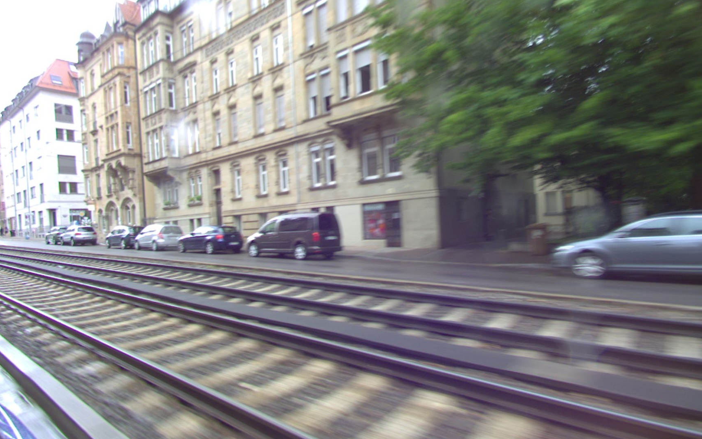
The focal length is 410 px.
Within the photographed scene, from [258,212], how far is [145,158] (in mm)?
13893

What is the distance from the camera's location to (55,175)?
175ft

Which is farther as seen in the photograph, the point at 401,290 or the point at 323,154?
the point at 323,154

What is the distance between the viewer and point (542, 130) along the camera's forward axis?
1014 cm

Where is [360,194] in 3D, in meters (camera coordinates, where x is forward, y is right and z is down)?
(19.69, 0.47, -1.17)

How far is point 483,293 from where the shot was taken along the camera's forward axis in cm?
720

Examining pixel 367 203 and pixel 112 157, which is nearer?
pixel 367 203

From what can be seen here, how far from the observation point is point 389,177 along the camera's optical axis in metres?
19.0

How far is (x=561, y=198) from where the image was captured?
32.5 m

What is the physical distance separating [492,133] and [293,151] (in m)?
12.7

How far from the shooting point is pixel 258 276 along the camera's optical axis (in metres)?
11.0

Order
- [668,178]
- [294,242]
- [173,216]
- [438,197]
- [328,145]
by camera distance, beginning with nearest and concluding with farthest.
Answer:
[294,242] < [438,197] < [328,145] < [668,178] < [173,216]

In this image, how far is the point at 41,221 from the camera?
184 feet

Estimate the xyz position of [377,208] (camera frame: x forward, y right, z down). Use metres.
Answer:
(19.14, 1.22, -0.53)

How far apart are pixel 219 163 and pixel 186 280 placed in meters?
17.4

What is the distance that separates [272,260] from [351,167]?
20.1 ft

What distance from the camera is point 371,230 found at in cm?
1959

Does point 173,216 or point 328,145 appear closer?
point 328,145

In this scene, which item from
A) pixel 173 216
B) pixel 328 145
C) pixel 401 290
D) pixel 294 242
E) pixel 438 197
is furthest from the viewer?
pixel 173 216

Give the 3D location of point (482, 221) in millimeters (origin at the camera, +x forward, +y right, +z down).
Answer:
(20518, 6500, 105)

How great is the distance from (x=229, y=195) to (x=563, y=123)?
69.0 feet

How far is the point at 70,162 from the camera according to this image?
5502cm

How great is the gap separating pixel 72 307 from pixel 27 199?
66.8 m
